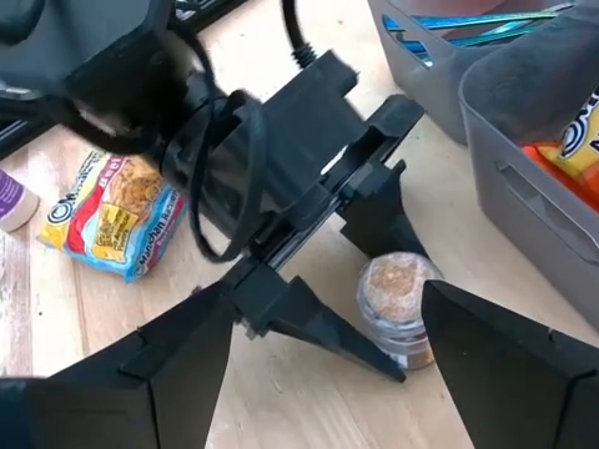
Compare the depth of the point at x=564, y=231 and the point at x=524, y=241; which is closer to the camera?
The point at x=564, y=231 sits closer.
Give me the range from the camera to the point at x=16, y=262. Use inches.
Somewhere near 14.0 inches.
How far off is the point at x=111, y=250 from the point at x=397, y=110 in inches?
8.2 inches or so.
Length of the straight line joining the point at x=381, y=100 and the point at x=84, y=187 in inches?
Straight line: 9.3 inches.
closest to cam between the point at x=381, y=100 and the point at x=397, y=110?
The point at x=397, y=110 is the nearer one.
